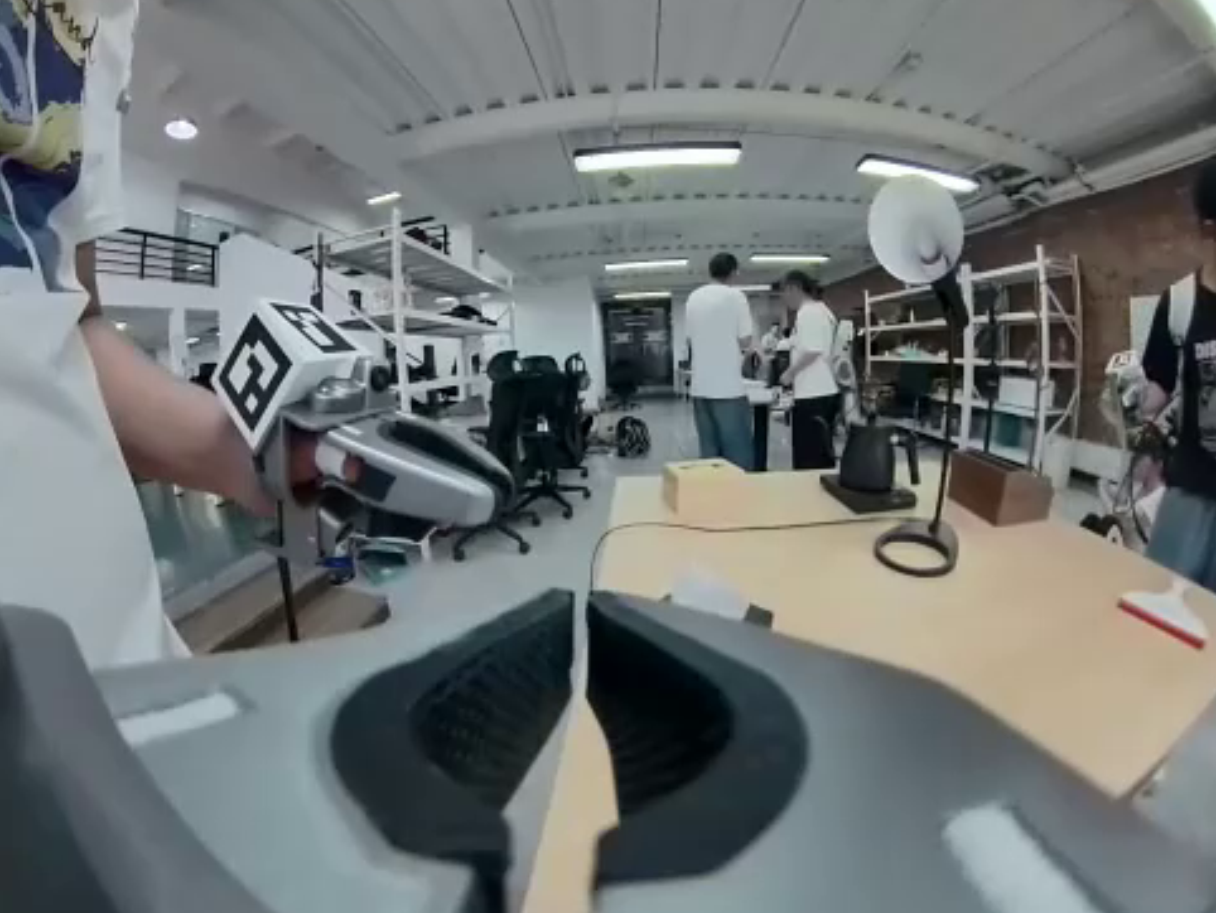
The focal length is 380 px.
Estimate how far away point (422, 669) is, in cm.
5.8
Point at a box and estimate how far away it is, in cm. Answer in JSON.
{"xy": [705, 493], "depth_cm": 80.3}
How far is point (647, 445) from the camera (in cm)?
419.8
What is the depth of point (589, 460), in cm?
398.0
